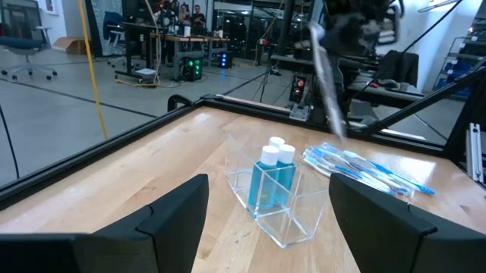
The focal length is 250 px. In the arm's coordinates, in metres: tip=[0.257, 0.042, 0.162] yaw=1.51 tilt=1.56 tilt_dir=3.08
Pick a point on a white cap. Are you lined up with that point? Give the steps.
White cap: pixel (269, 158)
Spot straight below the gripper: below the picture
Offset right in the picture ≈ 0.033 m
Offset up in the picture ≈ 0.201 m
Picture right, in the arm's axes = (cos(yaw), sin(yaw)) = (cos(1.51), sin(1.51)) = (0.061, 0.998)
Picture up, in the arm's axes = (-sin(yaw), cos(yaw)) = (-0.998, 0.061)
Move = offset right × picture right + offset up × picture up = 0.033 × (0.061, 0.998) + 0.201 × (-0.998, 0.061) = (-0.199, 0.045) m
New position = tip + move = (0.257, 0.042) + (-0.199, 0.045) = (0.058, 0.087) m
Distance to move = √((-0.199)² + 0.045²) = 0.204 m
Lined up (within 0.02 m)? 0.204 ≥ 0.02, so no
